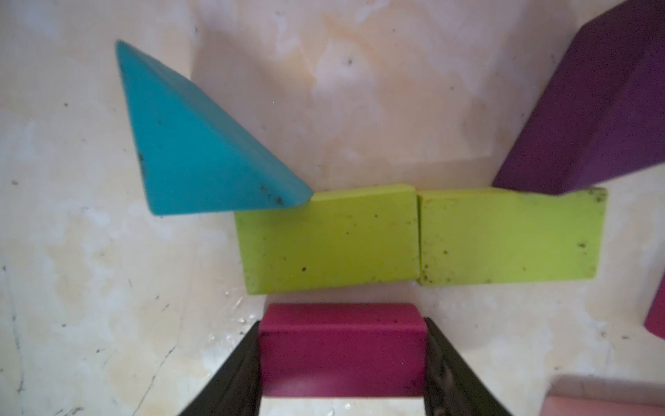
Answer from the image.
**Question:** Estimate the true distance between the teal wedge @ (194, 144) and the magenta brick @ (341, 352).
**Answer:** 7.7 cm

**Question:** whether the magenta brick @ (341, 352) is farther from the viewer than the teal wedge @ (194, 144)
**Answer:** yes

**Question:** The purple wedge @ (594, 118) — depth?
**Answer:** 6.1 cm

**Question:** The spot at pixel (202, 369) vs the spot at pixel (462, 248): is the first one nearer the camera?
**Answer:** no

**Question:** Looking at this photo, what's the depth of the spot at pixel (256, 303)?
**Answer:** 9.8 cm

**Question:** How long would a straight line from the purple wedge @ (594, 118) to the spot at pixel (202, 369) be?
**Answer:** 16.0 cm

